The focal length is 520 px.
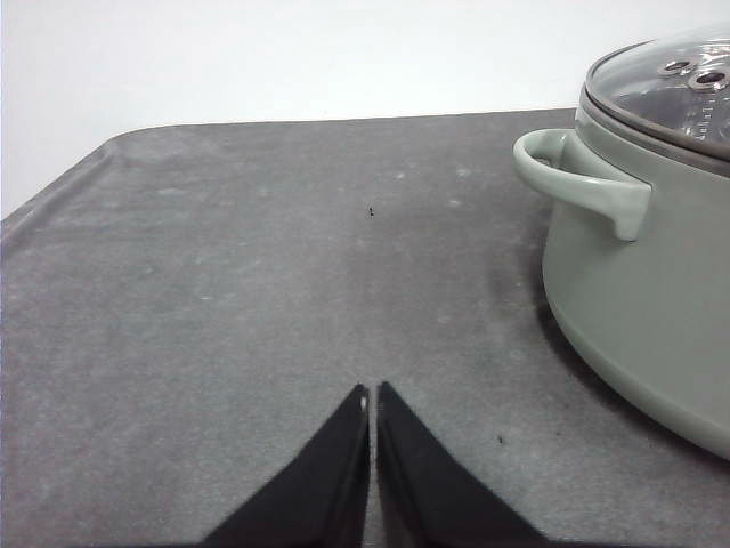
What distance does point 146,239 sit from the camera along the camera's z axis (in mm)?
449

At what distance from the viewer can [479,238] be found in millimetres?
425

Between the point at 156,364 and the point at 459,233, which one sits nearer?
the point at 156,364

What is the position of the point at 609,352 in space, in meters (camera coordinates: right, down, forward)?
(0.108, 0.037, 0.244)

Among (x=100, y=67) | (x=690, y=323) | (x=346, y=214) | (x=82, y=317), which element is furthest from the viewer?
(x=100, y=67)

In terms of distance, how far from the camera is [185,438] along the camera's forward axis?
0.874ft

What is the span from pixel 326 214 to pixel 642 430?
31.3 centimetres

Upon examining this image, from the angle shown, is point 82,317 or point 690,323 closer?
point 690,323

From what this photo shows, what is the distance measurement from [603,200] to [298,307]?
0.215m

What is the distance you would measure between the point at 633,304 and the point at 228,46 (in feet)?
2.066

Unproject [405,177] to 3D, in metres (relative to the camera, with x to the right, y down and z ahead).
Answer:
(0.027, -0.100, 0.540)

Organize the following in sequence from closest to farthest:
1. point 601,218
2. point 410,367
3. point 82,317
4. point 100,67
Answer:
point 601,218
point 410,367
point 82,317
point 100,67

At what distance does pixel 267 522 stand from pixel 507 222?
40.1 centimetres

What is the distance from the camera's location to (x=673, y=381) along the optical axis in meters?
0.218

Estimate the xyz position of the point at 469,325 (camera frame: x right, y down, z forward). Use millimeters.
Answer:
(57, 34, 331)

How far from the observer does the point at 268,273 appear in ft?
1.296

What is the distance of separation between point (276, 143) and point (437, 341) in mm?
431

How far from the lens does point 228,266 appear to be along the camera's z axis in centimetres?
40.6

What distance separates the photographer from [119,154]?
0.648 meters

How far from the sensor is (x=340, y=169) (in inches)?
22.39

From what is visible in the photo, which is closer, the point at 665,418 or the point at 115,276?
the point at 665,418

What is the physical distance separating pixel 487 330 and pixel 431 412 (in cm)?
7.7

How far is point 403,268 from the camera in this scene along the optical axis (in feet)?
1.289
